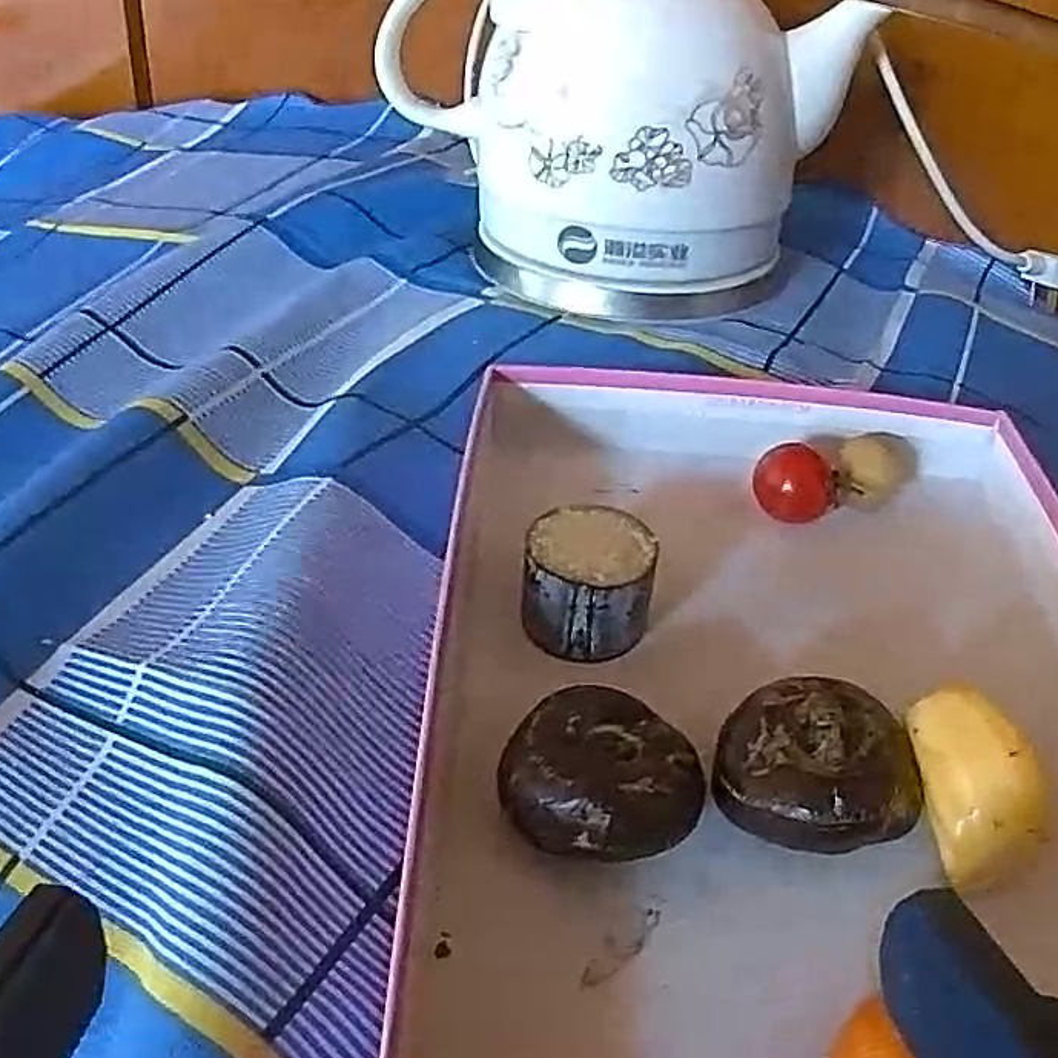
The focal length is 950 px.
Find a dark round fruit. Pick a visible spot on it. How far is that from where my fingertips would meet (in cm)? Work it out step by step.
Where the fingertips would meet: pixel (487, 863), depth ≈ 13.1 cm
Dark round fruit: pixel (595, 776), depth ≈ 19.3 cm
Forward = object depth − fingertip depth = 19.3 − 13.1 = 6.2 cm
Right of the fingertips ≈ 2.2 cm
Down from the fingertips ≈ -0.2 cm
Straight-line distance = √(forward² + right² + down²) = √(6.2² + 2.2² + (-0.2)²) = 6.6 cm
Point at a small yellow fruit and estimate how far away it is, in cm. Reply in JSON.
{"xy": [978, 768], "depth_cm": 18.7}
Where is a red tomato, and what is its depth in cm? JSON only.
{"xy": [791, 478], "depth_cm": 27.8}
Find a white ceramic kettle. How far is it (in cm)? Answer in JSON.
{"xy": [638, 123], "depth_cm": 33.8}
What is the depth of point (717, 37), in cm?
32.5
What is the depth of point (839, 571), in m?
0.276
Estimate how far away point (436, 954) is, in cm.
19.2
